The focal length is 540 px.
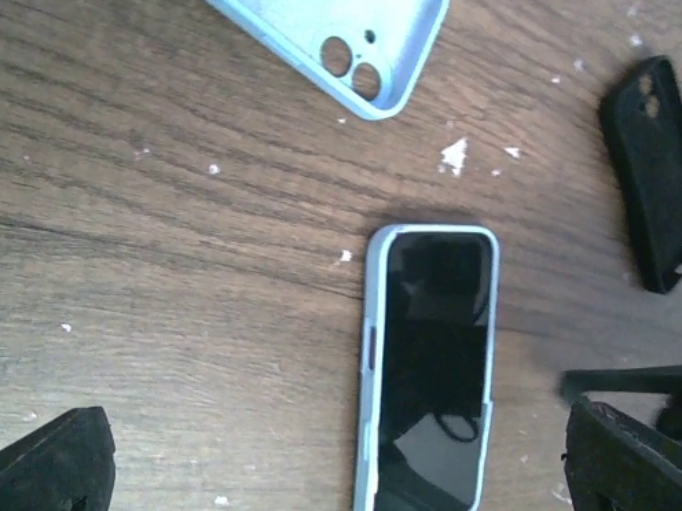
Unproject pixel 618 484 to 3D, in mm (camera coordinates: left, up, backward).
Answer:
(-40, -33, -78)

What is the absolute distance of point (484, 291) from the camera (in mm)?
266

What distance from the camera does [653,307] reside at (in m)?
0.385

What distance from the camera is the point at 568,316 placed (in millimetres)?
329

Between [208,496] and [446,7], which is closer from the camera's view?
[208,496]

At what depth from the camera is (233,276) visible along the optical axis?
20.5cm

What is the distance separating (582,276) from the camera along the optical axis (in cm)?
33.2

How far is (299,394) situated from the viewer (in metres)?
0.228

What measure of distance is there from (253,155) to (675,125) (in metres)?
0.310

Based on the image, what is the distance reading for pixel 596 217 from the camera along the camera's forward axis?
33.3cm

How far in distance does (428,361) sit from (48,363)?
15.5 centimetres

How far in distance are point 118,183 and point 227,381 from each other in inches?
3.32

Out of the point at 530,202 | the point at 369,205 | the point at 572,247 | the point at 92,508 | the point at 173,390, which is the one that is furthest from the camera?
the point at 572,247

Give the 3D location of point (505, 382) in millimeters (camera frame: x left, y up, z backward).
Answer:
(-91, -71, -302)

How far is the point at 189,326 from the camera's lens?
0.648 ft

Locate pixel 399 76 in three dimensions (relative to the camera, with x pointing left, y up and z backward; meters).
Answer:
(-0.025, 0.078, -0.231)

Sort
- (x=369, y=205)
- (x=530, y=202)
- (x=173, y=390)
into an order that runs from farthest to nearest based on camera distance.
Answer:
(x=530, y=202) → (x=369, y=205) → (x=173, y=390)

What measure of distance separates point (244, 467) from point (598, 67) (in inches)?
11.59

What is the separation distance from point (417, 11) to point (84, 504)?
0.222 m

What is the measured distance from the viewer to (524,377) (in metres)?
0.311

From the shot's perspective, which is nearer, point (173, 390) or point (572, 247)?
point (173, 390)

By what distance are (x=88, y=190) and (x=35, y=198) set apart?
1.6 centimetres
